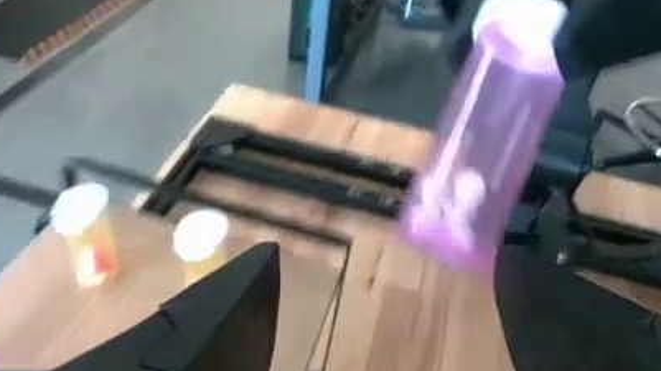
1. Estimate the distance from the camera to the surface at (159, 45). I need it in metres. Just the number.
2.45
2. Compare the surface at (483, 352) with the surface at (38, 205): which one is closer to the camera?
surface at (483, 352)
3. Can you estimate how far the surface at (483, 352) is from the surface at (4, 243) in metres? Just the number.
1.52
4. Please verify whether the lens is less than 0.9 m from the surface at (4, 243).
nope
